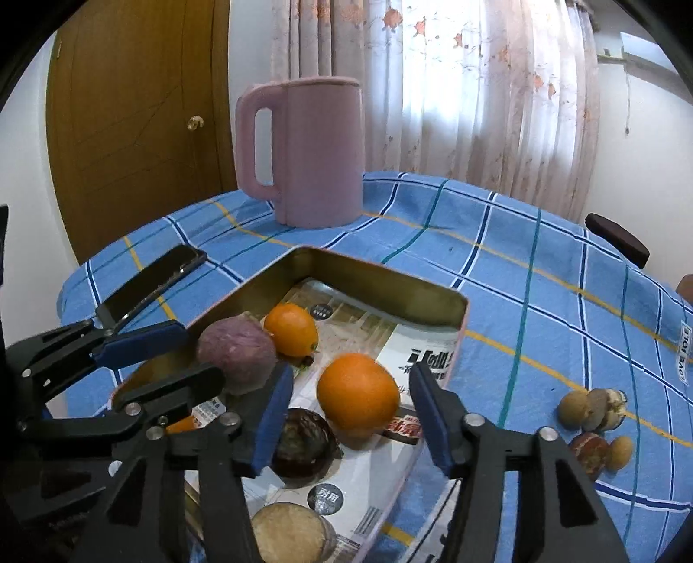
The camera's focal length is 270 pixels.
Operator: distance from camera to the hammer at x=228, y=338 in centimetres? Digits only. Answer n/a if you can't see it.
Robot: n/a
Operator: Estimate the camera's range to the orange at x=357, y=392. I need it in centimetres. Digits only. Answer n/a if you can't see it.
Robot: 11.6
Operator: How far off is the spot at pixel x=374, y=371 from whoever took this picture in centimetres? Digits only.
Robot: 12.4
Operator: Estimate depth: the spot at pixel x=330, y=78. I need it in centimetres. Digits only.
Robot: 24.5
